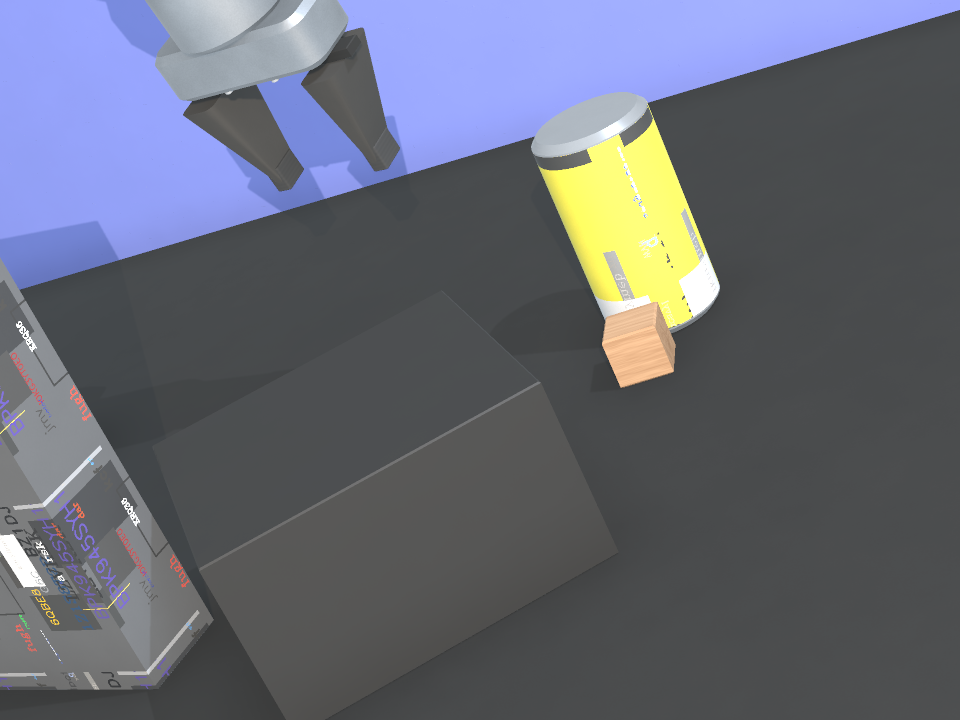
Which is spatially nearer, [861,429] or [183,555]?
[861,429]

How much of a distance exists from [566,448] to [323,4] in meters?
0.292

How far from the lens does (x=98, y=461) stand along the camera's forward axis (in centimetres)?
82.6

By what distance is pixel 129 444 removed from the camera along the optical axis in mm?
1127

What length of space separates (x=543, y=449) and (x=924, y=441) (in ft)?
0.544

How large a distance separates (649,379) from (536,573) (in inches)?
6.92

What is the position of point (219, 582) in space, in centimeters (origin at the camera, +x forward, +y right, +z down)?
(72.5, -10.8, 9.2)

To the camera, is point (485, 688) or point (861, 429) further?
point (861, 429)

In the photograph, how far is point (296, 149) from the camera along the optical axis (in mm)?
1392

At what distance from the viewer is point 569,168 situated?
90.5 cm

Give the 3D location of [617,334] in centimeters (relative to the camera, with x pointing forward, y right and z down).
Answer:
(90.3, 7.1, -1.3)

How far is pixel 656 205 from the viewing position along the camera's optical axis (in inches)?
36.07

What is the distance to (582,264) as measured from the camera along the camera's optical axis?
0.949 meters

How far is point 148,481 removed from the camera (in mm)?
1063

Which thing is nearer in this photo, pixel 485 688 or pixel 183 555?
pixel 485 688

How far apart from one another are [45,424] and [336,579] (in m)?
0.165

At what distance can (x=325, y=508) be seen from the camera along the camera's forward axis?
0.729 metres
